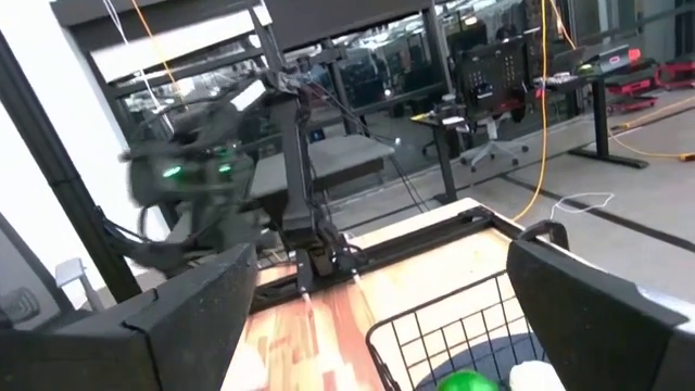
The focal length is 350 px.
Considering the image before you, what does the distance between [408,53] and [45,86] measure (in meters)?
3.133

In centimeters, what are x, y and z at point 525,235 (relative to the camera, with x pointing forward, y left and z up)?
(64.3, -31.4, -7.3)

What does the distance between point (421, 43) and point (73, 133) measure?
3.238 metres

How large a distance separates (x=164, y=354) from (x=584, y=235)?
2510mm

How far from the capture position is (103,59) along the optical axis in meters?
3.069

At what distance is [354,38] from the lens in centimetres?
351.2

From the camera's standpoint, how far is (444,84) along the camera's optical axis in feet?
12.284

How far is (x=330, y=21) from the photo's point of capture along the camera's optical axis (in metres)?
3.270

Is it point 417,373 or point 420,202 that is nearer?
point 417,373

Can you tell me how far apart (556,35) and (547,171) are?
3.868 feet

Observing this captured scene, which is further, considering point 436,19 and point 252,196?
point 436,19

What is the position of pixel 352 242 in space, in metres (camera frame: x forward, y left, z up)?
(0.873, 0.005, -0.118)

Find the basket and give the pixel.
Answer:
(456, 326)

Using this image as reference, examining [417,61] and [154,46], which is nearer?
[154,46]

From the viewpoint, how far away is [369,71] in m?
3.641

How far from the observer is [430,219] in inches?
34.32

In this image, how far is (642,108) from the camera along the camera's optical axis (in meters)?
3.904

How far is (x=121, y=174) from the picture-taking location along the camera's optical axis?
10.175 ft
